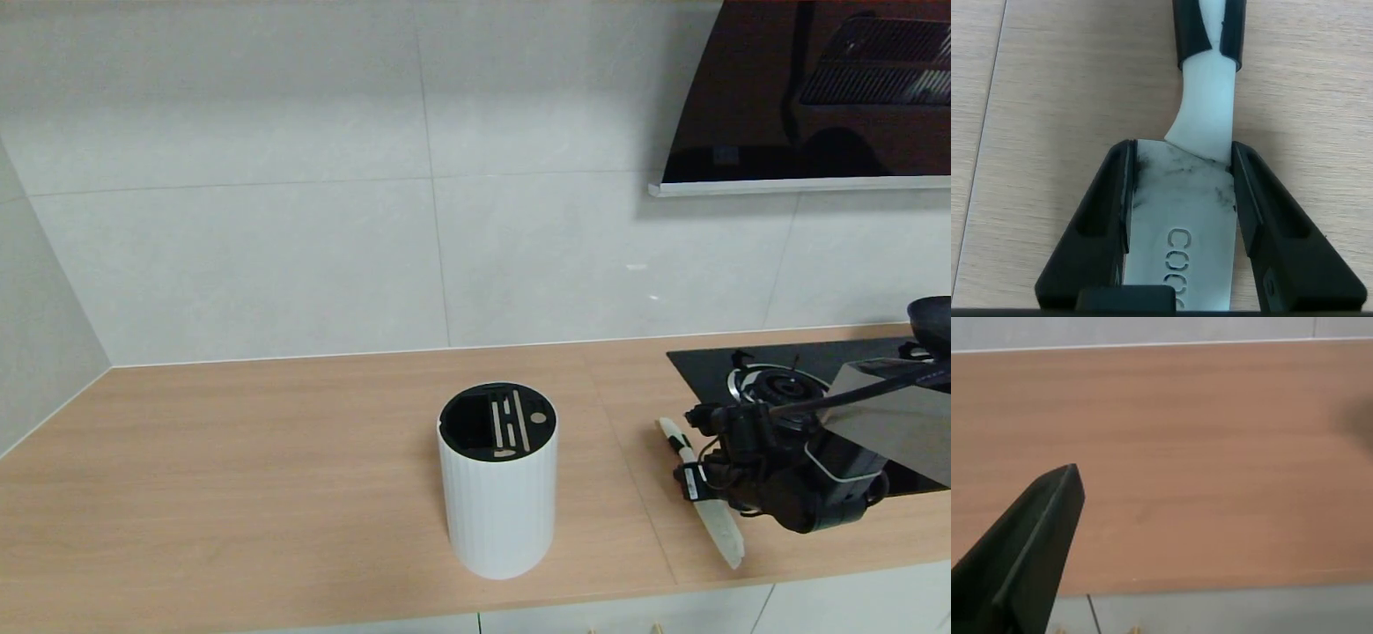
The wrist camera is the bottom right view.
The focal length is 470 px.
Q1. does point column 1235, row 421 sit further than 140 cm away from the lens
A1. No

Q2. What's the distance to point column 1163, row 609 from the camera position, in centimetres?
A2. The depth is 46.0 cm.

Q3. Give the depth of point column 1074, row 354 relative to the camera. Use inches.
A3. It's about 36.1 in away.

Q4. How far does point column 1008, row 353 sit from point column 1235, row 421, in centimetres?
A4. Around 52.0 cm, point to point.

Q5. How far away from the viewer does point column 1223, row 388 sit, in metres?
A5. Approximately 0.744 m.

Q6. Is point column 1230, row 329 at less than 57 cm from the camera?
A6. No

